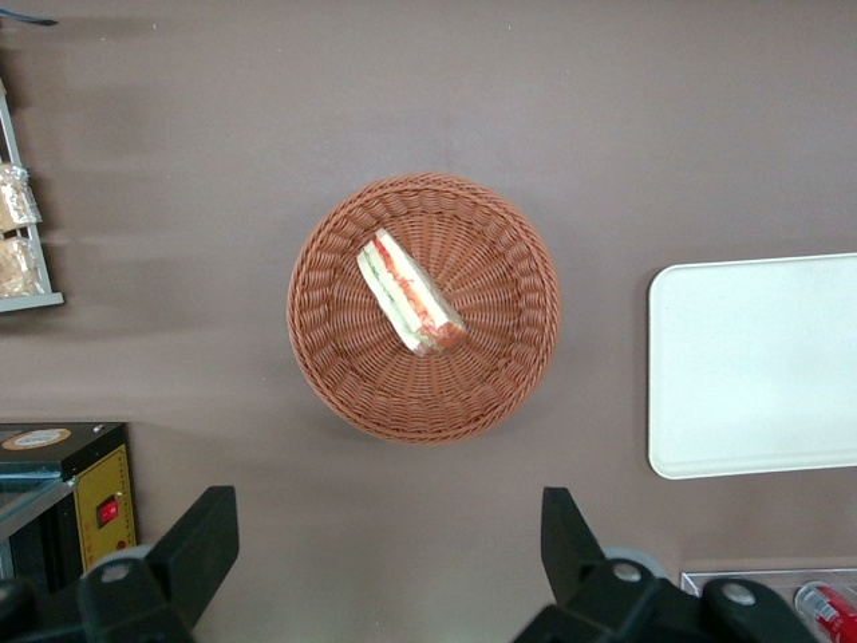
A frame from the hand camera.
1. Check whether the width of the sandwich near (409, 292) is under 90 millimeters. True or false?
true
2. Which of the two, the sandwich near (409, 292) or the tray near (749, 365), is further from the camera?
the tray
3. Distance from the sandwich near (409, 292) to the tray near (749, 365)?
about 432 millimeters
